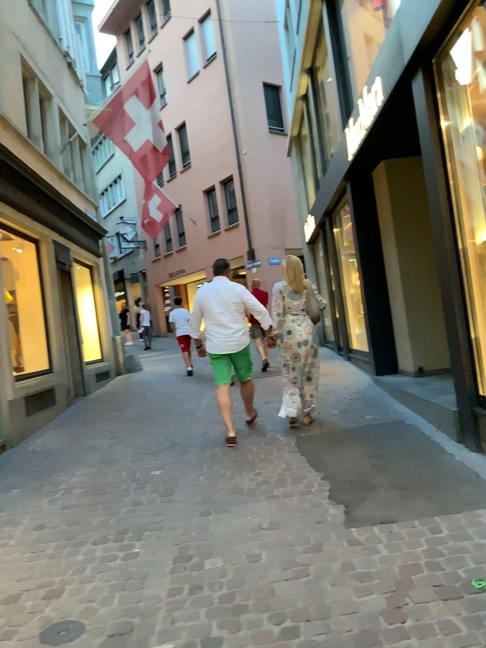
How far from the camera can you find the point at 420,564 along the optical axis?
247 centimetres

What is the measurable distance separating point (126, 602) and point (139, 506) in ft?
3.97

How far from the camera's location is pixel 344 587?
2393 mm

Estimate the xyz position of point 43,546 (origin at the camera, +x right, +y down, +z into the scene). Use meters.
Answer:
(-1.19, 1.38, 3.22)

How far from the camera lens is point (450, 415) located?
4152 mm

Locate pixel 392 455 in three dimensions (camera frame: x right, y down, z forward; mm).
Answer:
(1125, 1037, 4023)

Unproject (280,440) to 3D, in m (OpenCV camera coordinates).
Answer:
(0.36, 1.12, 4.90)

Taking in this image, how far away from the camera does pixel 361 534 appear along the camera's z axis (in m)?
2.85

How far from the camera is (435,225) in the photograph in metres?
3.89

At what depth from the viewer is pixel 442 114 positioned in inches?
154

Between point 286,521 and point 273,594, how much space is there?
0.75 m

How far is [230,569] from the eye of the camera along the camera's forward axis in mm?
2699

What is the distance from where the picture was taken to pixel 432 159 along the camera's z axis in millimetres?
3953

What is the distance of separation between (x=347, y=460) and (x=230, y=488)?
91cm

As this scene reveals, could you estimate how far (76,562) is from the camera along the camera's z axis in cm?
298
